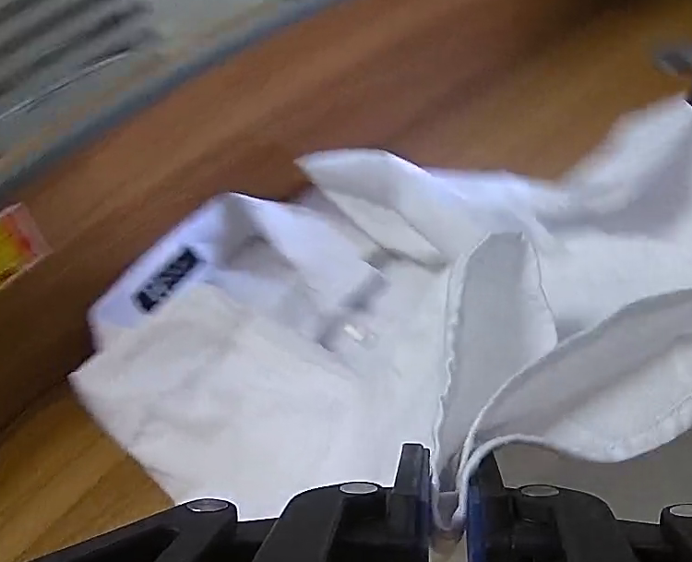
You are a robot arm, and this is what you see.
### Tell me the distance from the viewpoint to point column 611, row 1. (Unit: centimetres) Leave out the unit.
65.1

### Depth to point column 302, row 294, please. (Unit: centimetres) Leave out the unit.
41.9

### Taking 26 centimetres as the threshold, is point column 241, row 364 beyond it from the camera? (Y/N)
Y

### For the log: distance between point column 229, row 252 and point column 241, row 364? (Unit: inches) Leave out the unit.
5.3

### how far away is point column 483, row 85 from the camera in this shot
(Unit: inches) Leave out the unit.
23.2

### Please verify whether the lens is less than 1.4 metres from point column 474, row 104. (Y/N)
Y

